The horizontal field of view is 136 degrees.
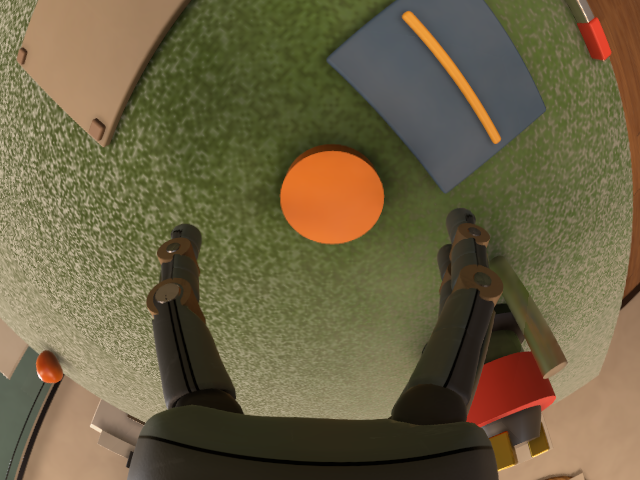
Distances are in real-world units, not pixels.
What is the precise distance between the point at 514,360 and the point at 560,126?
18.3cm

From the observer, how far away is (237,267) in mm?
191

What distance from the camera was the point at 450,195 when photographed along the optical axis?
6.01 inches

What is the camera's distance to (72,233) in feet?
0.589

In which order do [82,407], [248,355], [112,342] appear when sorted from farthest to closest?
[82,407], [112,342], [248,355]

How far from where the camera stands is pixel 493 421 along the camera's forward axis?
0.150 m

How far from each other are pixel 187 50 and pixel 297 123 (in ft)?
0.250

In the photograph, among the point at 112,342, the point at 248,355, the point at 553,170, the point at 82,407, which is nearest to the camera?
the point at 553,170

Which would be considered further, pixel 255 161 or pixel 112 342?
pixel 112 342

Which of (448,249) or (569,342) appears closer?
(448,249)

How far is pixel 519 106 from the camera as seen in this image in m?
0.109

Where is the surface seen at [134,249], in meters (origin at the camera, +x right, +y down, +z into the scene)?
(-0.154, 0.008, 0.186)

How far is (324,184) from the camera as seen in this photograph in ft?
0.452

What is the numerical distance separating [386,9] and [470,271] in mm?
119

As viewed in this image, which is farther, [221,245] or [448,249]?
[221,245]

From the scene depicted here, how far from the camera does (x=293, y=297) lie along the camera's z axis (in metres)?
0.207

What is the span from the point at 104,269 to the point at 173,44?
0.213 m

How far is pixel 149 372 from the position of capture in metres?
0.332

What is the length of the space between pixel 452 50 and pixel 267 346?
278 mm

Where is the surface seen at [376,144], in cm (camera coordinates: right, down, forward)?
(3.1, -5.2, 13.8)

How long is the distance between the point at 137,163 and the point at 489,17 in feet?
0.736

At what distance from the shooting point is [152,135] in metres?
0.134

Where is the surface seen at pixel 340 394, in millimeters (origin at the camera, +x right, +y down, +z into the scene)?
(27, 206, 317)
